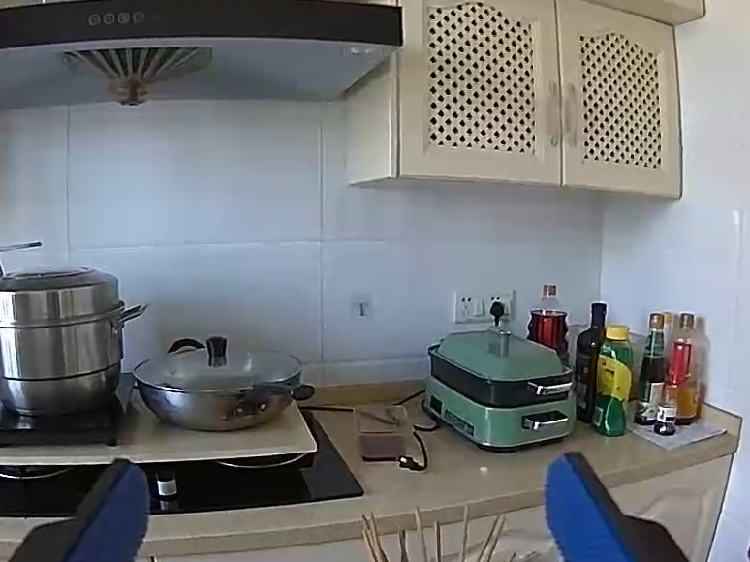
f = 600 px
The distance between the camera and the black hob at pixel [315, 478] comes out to 104 centimetres.
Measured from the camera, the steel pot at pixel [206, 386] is 100 centimetres away.
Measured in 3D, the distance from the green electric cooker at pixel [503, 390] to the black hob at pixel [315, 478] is 39 centimetres.
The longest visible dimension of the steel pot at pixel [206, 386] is 31 centimetres.
